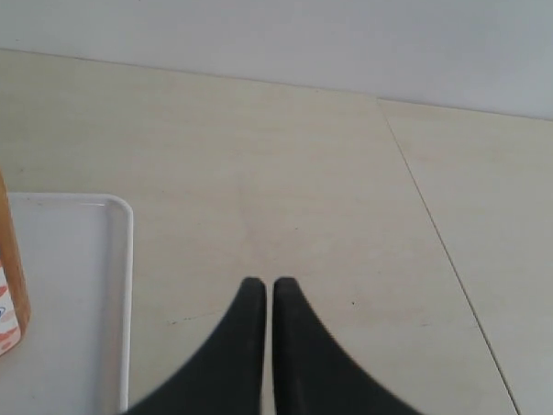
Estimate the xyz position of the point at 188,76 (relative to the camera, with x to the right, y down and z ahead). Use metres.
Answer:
(-0.135, -0.201, 0.689)

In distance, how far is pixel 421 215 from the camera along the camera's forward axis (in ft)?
1.992

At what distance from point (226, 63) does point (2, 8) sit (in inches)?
11.92

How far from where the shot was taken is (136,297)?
0.438 metres

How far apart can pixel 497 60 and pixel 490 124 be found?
115 mm

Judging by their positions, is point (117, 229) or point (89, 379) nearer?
point (89, 379)

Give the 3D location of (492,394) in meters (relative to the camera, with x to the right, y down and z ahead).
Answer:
(0.215, 0.186, 0.462)

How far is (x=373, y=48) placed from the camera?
2.292ft

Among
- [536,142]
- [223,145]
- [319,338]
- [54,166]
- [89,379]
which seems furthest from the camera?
[536,142]

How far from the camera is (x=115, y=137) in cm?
57.0

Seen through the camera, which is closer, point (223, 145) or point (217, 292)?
point (217, 292)

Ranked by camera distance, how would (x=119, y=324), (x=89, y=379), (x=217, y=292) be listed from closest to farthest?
(x=89, y=379) → (x=119, y=324) → (x=217, y=292)

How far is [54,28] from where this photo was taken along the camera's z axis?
614 millimetres

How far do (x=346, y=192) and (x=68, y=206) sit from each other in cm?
33.6

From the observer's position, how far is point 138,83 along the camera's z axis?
2.137 feet

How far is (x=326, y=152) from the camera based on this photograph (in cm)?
64.6

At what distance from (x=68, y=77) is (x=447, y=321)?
1.893 ft

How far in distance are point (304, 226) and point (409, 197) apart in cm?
17.4

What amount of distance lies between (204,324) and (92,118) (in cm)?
31.6

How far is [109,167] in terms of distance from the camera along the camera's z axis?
0.535 metres

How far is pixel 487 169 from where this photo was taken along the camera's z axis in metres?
0.714

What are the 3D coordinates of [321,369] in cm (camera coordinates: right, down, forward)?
(0.7, 2.7, 7.6)
